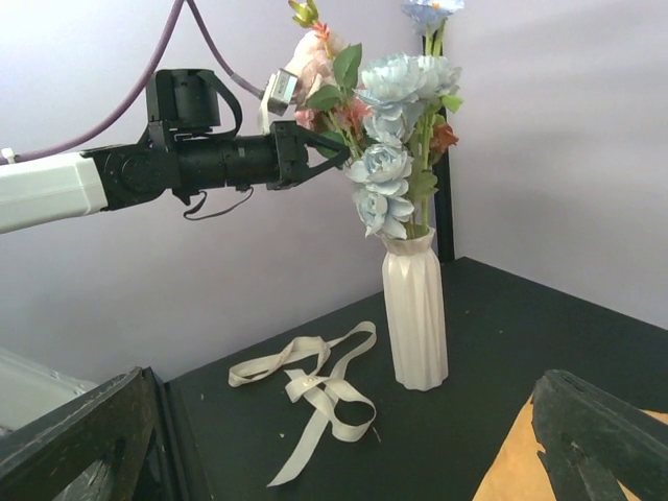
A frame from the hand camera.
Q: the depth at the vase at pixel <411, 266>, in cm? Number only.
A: 53.5
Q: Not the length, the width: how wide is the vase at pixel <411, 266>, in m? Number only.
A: 0.080
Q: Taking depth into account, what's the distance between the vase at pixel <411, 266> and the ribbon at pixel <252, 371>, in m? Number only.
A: 0.351
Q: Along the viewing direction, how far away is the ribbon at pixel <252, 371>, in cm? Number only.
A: 70.7
